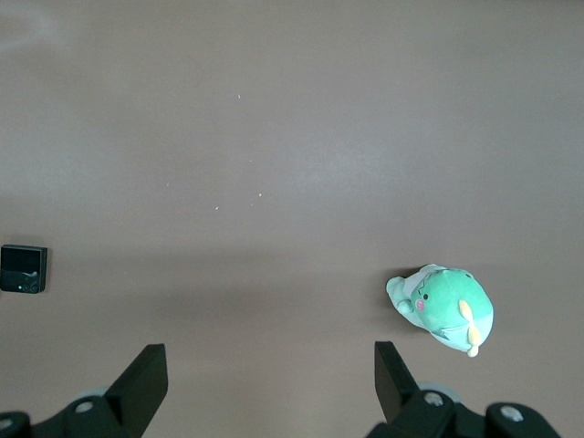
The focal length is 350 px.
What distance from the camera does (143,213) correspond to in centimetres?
63.6

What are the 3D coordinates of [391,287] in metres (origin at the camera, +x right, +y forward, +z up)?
(0.173, 0.626, -0.120)

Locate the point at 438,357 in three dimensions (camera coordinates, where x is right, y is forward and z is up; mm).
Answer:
(270, 656, -256)

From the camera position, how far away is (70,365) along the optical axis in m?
0.657

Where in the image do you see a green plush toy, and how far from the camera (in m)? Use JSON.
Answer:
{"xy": [444, 308], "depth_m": 0.475}

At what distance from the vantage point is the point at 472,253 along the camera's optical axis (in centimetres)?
64.1

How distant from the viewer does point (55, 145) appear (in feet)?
2.053

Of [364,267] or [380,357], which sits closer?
[380,357]

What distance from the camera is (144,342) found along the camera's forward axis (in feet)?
2.143

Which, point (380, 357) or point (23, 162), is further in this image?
point (23, 162)

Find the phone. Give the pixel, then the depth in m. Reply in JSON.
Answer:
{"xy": [24, 268], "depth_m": 0.630}

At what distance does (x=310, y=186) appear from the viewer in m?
0.633

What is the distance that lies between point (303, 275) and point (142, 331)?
1.038 feet

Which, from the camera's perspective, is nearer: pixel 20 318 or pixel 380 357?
pixel 380 357

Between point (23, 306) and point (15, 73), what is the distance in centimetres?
41.9

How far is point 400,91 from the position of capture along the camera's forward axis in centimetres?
61.9

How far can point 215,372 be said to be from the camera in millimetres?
658

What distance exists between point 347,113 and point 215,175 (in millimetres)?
257

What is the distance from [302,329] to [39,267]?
489 mm
